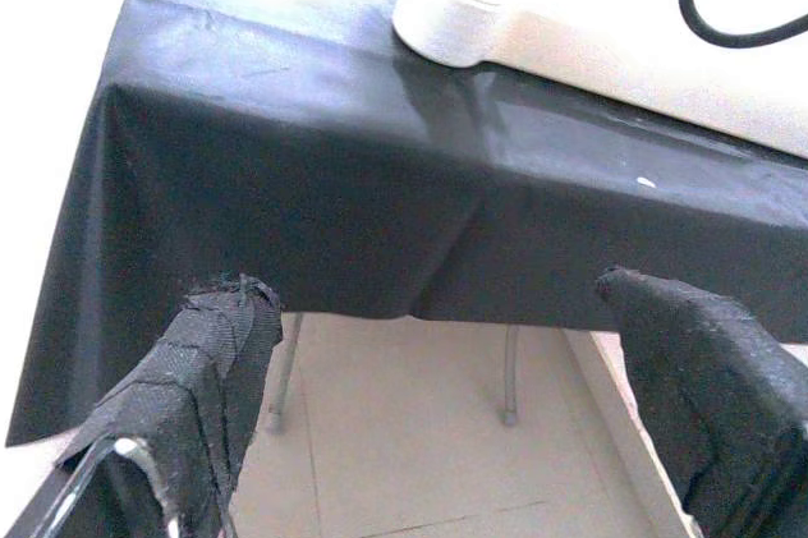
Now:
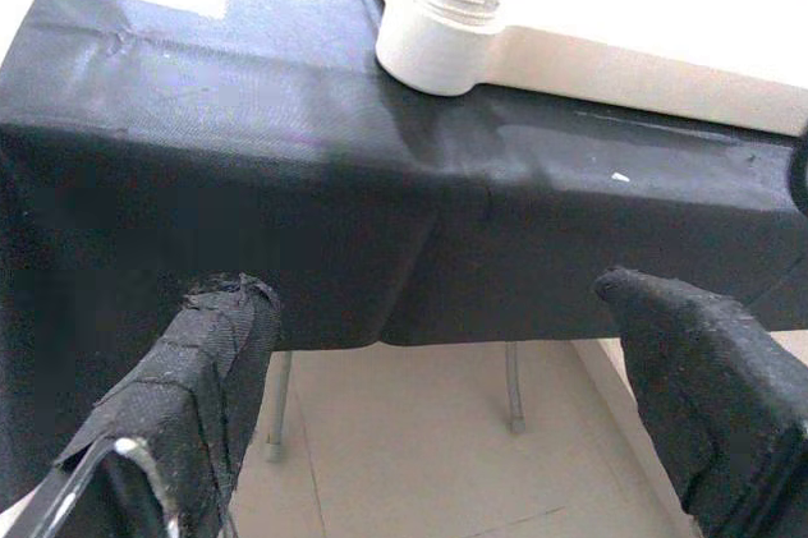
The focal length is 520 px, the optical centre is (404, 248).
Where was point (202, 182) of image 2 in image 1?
[282, 151]
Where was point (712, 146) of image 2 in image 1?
[732, 161]
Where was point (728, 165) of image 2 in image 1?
[744, 180]
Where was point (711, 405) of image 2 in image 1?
on the gripper
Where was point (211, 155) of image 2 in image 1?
[292, 128]
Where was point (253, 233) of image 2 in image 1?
[319, 201]
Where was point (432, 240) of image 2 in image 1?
[473, 223]
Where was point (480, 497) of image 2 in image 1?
[468, 482]
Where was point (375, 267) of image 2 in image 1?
[419, 243]
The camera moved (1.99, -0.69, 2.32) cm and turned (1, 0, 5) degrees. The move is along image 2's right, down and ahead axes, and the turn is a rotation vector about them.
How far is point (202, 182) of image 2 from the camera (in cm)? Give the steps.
In image 1: (282, 151)
Lens distortion: small
Without the rotation = (282, 151) rotated by (-1, 0, -5) degrees = (275, 171)
Parallax in x = 275 - 202 = 73 px
Pixels from centre = 275 - 404 = -129 px
Depth = (focal length × move right - pixels from centre × move ahead) / parallax = (520 × 1.99 - (-129) × 2.32) / 73 = (1034.8 - (-299.28)) / 73 = 1334.08 / 73 = 18.3 cm
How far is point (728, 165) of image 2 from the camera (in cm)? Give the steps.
In image 1: (744, 180)
Lens distortion: small
Without the rotation = (744, 180) rotated by (-1, 0, -5) degrees = (736, 160)
Parallax in x = 736 - 728 = 8 px, too small to triangulate
Depth ≈ 30.6 cm
